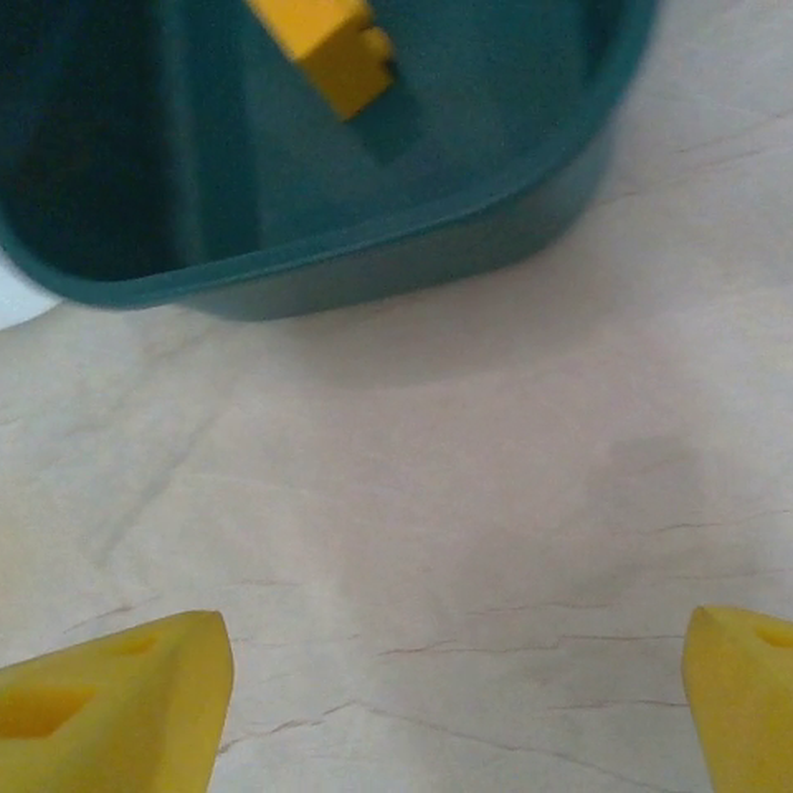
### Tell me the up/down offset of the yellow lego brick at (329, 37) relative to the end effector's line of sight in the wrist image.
To bring the jaws onto the yellow lego brick at (329, 37) vertically in the wrist view, the gripper should travel 8.3cm up.

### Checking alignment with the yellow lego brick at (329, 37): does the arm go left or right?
Relative to the gripper, the yellow lego brick at (329, 37) is on the left.

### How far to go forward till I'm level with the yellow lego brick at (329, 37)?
The gripper's remaining advance to be level with the yellow lego brick at (329, 37) is 12.8cm.

